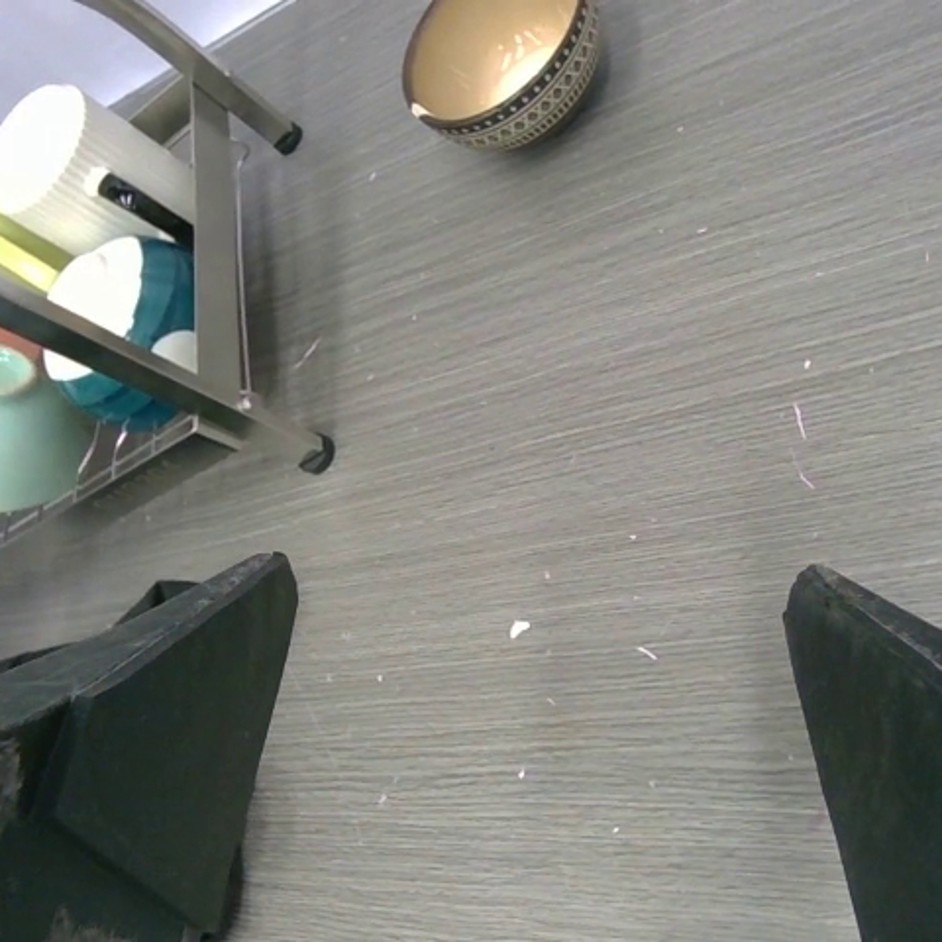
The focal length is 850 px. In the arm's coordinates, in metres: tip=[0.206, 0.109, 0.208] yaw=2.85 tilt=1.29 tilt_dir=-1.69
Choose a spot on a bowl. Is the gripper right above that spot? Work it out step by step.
Bowl: at (503, 53)
Going straight down, the gripper lands at: (829, 701)
Offset right in the image ≈ -0.106 m
Offset up in the image ≈ 0.313 m
Image right, in the arm's axes = (cos(yaw), sin(yaw)) = (cos(2.85), sin(2.85)) = (-0.958, 0.287)
Image up, in the arm's axes = (-sin(yaw), cos(yaw)) = (-0.287, -0.958)
Move = offset right × image right + offset up × image up = -0.106 × (-0.958, 0.287) + 0.313 × (-0.287, -0.958) = (0.012, -0.330) m
New position = tip + move = (0.206, 0.109) + (0.012, -0.330) = (0.218, -0.221) m
Length of the move = √(0.012² + (-0.330)²) = 0.330 m
Lined up (within 0.02 m)? 0.330 ≥ 0.02, so no
